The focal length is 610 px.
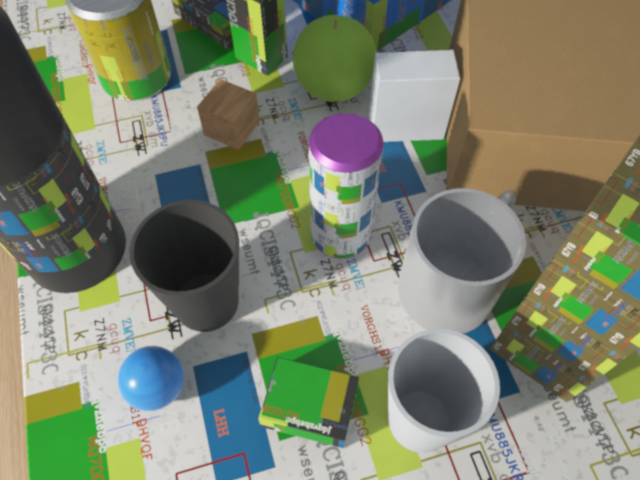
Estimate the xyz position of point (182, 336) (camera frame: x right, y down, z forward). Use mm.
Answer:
(-112, 79, 495)

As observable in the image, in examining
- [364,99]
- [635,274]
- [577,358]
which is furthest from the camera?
[364,99]

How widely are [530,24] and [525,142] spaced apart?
0.126 meters

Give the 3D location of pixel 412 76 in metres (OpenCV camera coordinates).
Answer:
(0.080, -0.141, 0.525)

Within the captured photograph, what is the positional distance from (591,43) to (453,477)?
376 millimetres

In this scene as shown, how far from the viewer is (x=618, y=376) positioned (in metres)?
0.479

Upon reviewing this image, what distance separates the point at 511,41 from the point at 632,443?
0.336 m

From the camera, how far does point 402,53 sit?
21.24 inches

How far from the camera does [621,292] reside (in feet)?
1.108

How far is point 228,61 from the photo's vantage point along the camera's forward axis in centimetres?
65.0

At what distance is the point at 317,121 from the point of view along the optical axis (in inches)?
23.96

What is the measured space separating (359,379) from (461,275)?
0.412 feet

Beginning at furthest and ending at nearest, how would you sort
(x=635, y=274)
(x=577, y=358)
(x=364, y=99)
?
1. (x=364, y=99)
2. (x=577, y=358)
3. (x=635, y=274)

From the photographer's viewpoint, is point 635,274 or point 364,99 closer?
point 635,274

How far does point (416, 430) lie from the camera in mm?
371

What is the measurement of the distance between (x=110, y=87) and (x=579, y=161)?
1.453 feet

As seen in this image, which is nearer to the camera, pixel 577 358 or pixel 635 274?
pixel 635 274

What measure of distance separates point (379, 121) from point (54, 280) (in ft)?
1.039

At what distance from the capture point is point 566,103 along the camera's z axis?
49.0cm

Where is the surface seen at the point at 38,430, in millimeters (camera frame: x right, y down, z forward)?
(-212, 144, 457)

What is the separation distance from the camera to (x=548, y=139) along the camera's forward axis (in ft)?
1.565

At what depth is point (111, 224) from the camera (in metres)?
0.500
